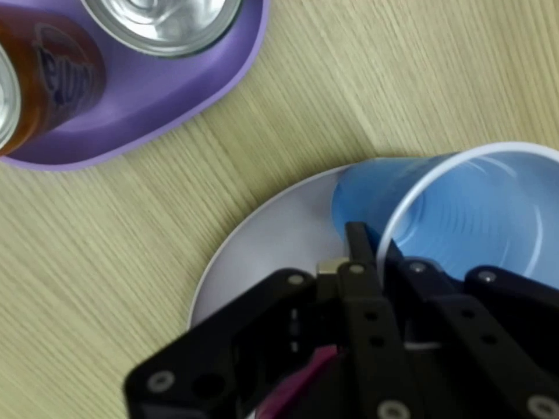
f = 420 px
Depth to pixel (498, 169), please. 18.7 centimeters.
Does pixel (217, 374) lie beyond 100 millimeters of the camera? No.
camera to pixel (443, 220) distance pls 23.9 centimeters.
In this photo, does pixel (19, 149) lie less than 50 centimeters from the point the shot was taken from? Yes.
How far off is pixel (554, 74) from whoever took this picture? 27.3 centimeters.
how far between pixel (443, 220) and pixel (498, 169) 5.8 centimeters.
